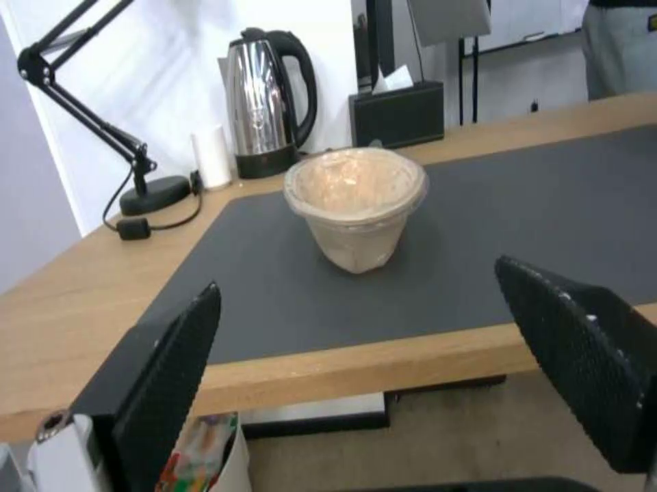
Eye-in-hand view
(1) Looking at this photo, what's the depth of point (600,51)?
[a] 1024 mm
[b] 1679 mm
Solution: a
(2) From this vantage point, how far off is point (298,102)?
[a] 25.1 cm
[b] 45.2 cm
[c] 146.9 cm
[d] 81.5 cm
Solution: d
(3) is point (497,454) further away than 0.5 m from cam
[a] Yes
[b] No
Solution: a
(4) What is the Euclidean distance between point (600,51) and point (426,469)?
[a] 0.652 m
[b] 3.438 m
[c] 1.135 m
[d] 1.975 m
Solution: c
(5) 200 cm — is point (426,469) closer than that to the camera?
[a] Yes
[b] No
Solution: a
